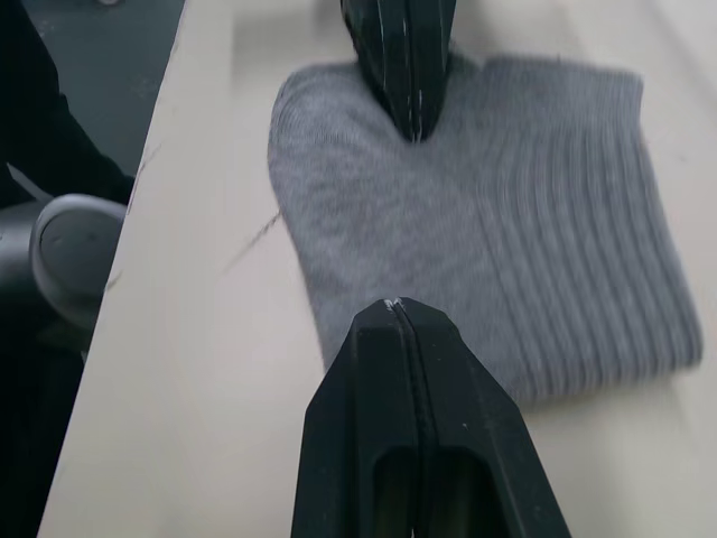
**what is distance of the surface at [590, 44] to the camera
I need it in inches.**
About 6.2in

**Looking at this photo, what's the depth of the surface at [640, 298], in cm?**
About 11.0cm

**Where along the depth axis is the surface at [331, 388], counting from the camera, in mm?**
About 68mm

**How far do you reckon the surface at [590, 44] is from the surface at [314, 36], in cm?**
About 10.2cm

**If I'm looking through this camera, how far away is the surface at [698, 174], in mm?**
About 128mm

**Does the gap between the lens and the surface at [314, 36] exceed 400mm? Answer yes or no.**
No

